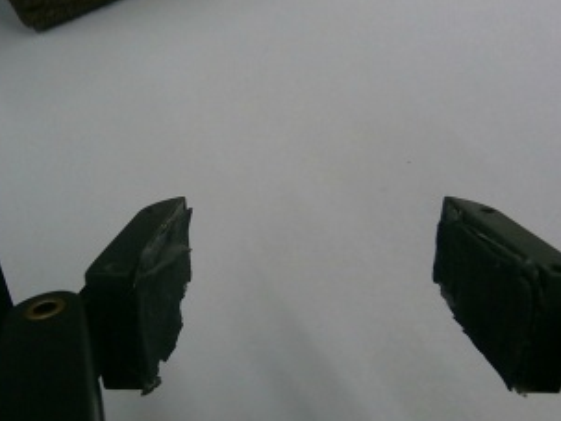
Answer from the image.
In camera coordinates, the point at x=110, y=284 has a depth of 0.069 m.
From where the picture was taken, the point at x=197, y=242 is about 0.209 m away.
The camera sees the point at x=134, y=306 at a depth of 0.070 m.
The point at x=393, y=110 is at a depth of 0.249 m.
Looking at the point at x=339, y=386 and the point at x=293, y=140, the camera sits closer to the point at x=339, y=386.
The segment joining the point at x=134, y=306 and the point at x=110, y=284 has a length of 0.006 m.
